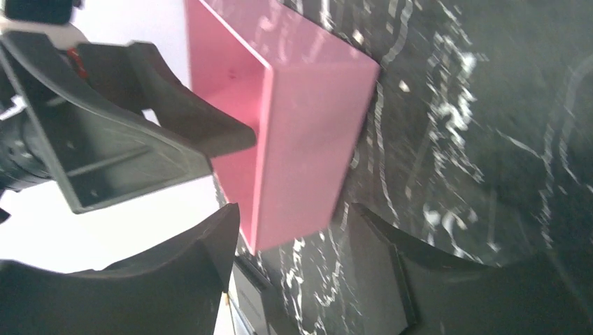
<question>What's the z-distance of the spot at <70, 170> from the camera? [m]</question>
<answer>Around 0.164 m.</answer>
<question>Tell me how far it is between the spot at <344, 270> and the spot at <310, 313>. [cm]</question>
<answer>About 11.7 cm apart.</answer>
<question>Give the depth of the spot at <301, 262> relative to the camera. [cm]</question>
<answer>33.7 cm or so.</answer>
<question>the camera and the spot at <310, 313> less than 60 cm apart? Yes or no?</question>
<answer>yes</answer>
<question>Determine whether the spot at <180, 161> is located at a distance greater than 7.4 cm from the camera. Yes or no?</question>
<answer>yes</answer>
